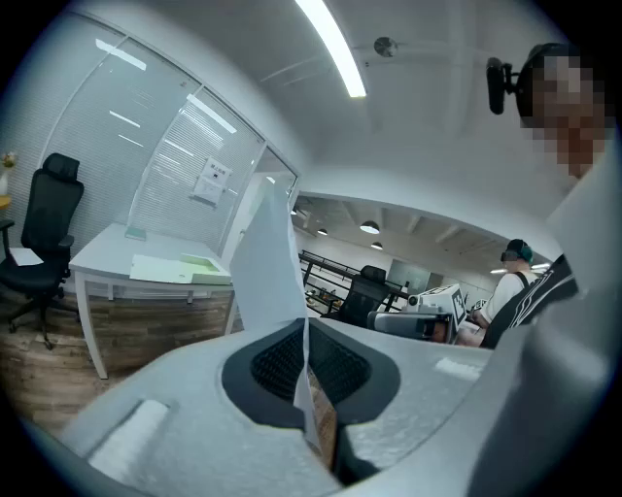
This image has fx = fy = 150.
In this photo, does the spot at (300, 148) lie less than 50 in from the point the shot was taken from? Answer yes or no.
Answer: No
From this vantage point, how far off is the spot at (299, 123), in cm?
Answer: Roughly 231.9 cm
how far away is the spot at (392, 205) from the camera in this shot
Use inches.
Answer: Roughly 80.1 in
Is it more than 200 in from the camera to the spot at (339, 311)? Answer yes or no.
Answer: No
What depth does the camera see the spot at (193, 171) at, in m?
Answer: Roughly 1.293 m
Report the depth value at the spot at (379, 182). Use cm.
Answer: Roughly 215.5 cm
